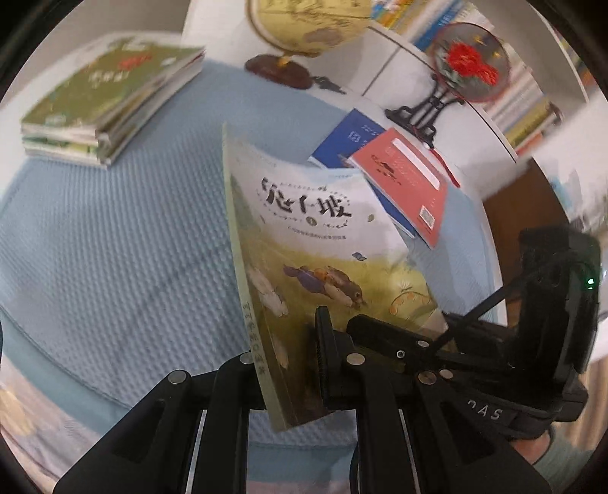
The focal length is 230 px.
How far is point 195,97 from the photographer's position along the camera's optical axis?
8.90 inches

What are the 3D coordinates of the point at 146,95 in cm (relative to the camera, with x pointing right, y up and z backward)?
(-15.5, 15.7, -15.3)

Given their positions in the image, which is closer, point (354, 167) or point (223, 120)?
point (223, 120)

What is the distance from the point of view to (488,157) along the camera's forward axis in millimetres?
470

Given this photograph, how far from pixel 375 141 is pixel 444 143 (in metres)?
0.338

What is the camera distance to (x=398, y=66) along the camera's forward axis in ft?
1.198

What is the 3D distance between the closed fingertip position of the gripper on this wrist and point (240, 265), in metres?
0.047

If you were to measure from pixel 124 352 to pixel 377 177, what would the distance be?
319 millimetres

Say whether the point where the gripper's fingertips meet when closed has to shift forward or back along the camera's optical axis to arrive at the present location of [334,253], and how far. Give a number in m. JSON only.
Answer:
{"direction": "forward", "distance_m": 0.050}

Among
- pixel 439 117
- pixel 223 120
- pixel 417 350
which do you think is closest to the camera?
pixel 417 350

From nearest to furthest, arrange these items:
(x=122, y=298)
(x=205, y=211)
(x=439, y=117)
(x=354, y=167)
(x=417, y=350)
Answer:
(x=417, y=350)
(x=122, y=298)
(x=205, y=211)
(x=354, y=167)
(x=439, y=117)

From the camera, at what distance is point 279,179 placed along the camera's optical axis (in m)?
0.193

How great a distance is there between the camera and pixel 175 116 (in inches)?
7.95

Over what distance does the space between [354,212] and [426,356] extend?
14.6 centimetres

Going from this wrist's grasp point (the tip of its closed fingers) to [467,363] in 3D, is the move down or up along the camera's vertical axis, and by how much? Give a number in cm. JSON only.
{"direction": "down", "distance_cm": 2.1}

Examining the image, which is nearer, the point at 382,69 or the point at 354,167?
the point at 354,167

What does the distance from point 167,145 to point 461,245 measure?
0.440m

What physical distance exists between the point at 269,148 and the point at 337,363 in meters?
0.225

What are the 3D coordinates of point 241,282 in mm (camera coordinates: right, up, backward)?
(-27, -12, -101)

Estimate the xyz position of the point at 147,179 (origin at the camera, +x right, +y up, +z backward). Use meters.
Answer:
(-0.134, 0.065, -0.164)

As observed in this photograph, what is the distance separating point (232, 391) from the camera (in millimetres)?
62

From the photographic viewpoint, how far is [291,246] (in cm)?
15.8

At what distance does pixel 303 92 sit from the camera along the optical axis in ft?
1.097

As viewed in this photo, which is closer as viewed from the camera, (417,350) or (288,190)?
(417,350)

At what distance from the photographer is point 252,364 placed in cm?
7.7

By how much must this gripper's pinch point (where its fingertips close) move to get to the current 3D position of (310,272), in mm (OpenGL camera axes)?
(6, 22, -26)

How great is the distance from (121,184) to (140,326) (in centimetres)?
12.2
